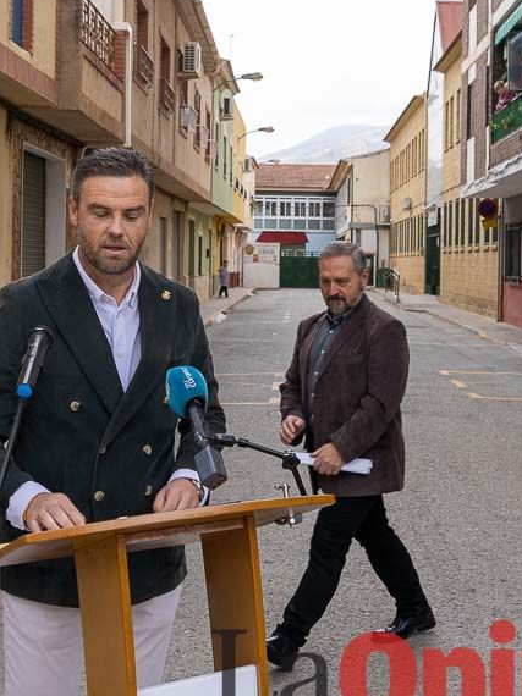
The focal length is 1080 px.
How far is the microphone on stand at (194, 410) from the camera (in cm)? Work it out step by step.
Edges: (181, 365), (208, 490)
Physical size ≈ 28.9 cm
Size in the image = √((208 − 181)² + (490 − 365)²) = 128 px
Depth = focal length × physical size / size in the image = 1080 × 28.9 / 128 = 243.8 cm
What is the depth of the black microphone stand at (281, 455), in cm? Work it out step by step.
Edges: (210, 440), (307, 494)
Physical size ≈ 30.8 cm
Size in the image = √((307 − 210)² + (494 − 440)²) = 111 px
Depth = focal length × physical size / size in the image = 1080 × 30.8 / 111 = 299.7 cm
